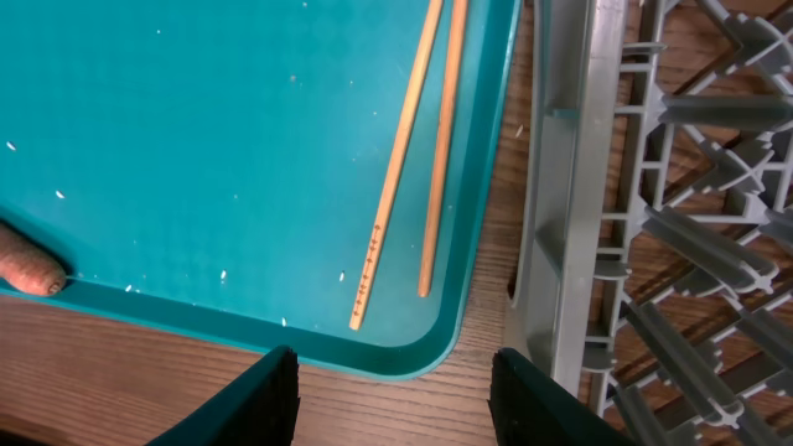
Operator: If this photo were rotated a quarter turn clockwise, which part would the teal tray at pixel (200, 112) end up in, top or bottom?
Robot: top
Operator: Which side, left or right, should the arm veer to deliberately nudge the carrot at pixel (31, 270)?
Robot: left
